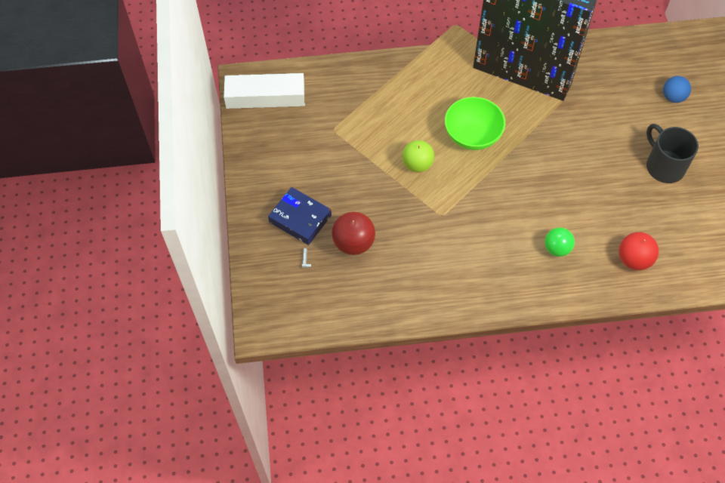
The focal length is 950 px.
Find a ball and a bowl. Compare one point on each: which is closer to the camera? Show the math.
Ball: pixel (559, 241), depth ≈ 180.8 cm
Bowl: pixel (474, 123), depth ≈ 199.8 cm
Depths: 180.8 < 199.8
Closer to the camera: ball
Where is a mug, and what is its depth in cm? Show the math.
Position in the image: (674, 148)
Edges: (672, 127), (672, 183)
Apparent size = 183 − 127 = 56 px
Actual size ≈ 11.2 cm
Depth = focal length × actual size / apparent size = 950 × 11.2 / 56 = 190.0 cm
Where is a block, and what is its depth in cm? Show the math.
Position in the image: (264, 90)
Edges: (224, 92), (303, 89)
Apparent size = √((303 − 224)² + (92 − 89)²) = 79 px
Actual size ≈ 16.6 cm
Depth = focal length × actual size / apparent size = 950 × 16.6 / 79 = 199.6 cm
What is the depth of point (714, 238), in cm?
187.1
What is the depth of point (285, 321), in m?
1.792
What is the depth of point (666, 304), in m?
1.804
